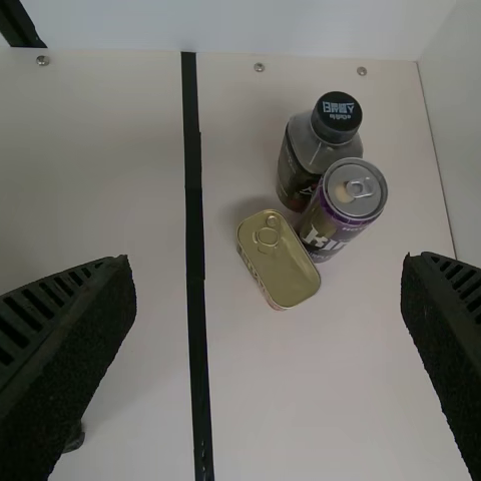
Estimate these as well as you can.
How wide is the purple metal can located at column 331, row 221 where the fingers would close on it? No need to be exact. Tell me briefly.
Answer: Roughly 0.05 metres.
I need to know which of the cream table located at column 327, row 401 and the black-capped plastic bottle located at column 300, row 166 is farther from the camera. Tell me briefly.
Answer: I'd go with the cream table.
